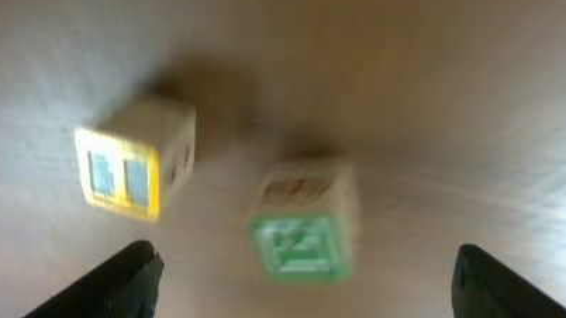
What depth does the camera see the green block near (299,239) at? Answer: 0.151 m.
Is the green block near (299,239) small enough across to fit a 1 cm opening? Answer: No.
